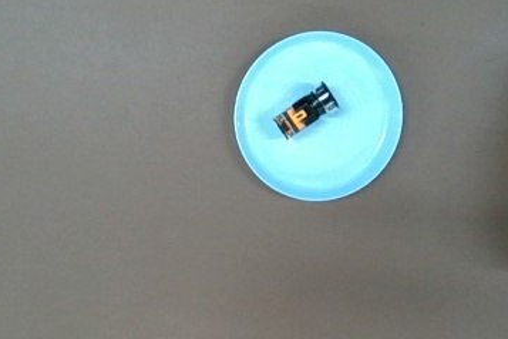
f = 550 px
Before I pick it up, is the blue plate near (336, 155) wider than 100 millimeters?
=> Yes.
